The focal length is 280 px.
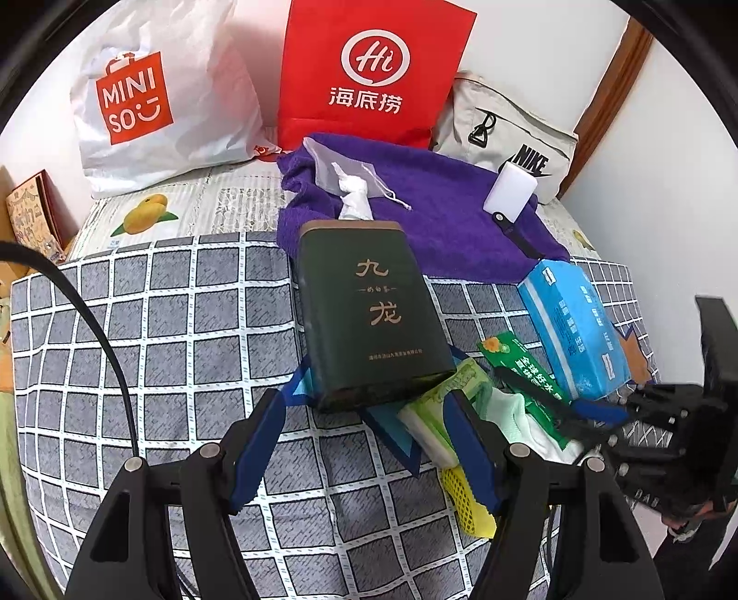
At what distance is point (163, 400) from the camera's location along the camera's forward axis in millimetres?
157

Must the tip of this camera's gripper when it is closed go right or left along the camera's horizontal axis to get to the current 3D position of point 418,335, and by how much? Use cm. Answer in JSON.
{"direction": "right", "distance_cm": 3.1}

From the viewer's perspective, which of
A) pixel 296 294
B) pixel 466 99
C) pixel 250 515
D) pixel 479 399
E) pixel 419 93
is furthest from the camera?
pixel 466 99

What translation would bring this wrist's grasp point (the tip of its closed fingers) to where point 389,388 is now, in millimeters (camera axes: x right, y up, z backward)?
(15, -3, -23)

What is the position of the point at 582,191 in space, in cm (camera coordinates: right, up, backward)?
(60.7, 35.8, -54.9)

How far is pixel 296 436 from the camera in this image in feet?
0.547

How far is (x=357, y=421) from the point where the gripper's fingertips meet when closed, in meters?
0.067

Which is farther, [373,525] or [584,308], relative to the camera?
[584,308]

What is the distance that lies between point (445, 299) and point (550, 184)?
424mm

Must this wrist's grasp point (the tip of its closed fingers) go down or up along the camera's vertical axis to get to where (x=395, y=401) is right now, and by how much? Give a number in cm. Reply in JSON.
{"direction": "down", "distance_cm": 2.4}

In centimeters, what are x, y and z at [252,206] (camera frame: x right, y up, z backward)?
(-11.9, 12.3, -27.0)

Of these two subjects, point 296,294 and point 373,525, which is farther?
point 296,294

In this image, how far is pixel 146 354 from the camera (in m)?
0.167

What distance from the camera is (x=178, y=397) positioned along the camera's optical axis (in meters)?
0.161

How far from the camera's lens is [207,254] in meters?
0.207

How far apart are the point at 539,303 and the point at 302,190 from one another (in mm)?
261

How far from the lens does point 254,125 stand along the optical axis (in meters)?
0.282

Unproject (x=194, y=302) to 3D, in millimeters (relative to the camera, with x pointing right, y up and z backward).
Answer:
(-132, 14, -193)

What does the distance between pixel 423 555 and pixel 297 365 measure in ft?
0.540

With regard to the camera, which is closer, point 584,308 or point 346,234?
point 346,234

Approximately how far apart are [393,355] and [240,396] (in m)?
0.107

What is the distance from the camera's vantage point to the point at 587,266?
36.3cm

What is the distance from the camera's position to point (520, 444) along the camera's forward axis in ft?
0.244

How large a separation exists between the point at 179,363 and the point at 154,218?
0.181m

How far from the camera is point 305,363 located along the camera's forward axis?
0.631 ft

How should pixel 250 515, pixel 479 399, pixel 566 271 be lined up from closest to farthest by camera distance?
pixel 250 515 < pixel 479 399 < pixel 566 271
